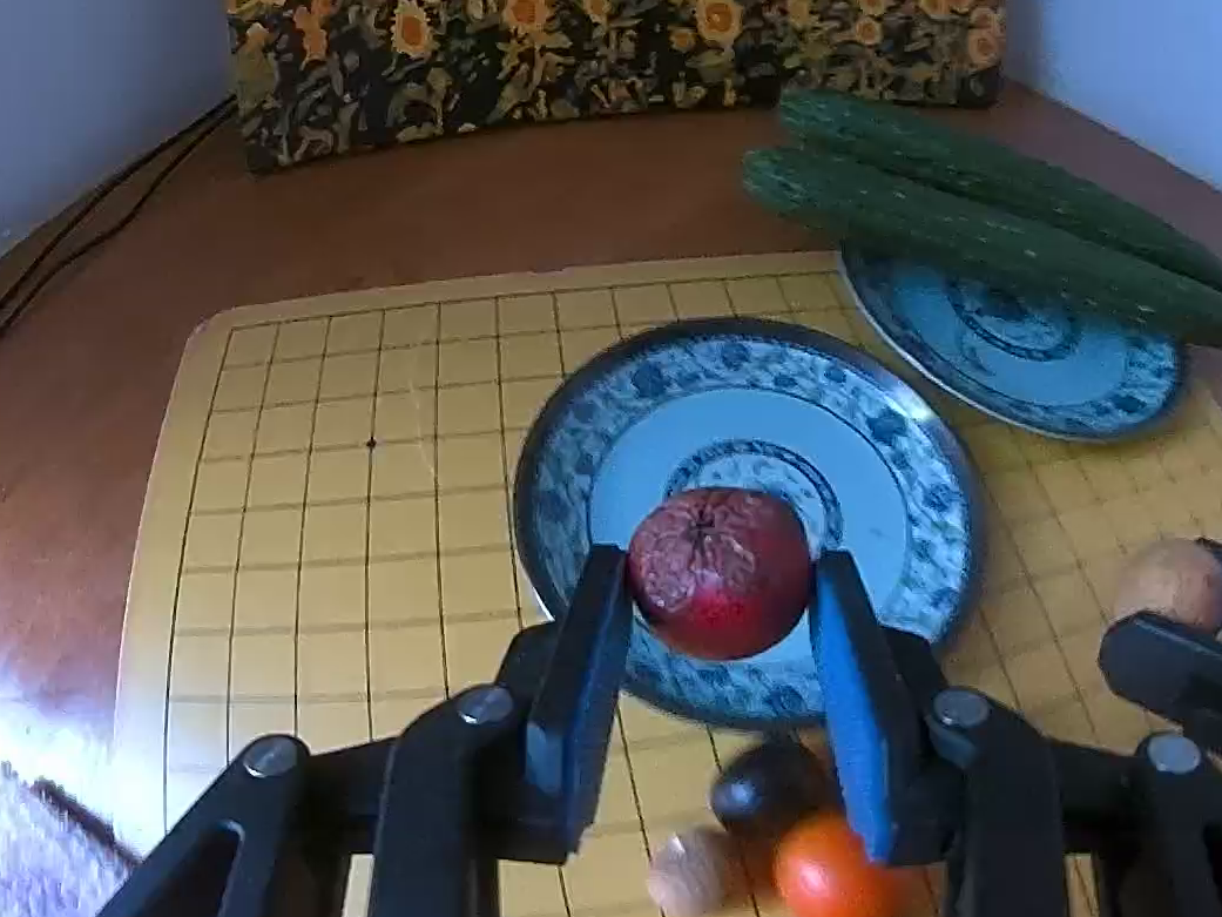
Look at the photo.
If a scanner read this picture from top to bottom, which of the dark fruit @ (772, 782) or the red apple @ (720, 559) would get scanned last? the dark fruit
If the hand sits mid-frame, which side of it, left or right, has more room to spare because of the patterned plate @ (1046, 369)? left
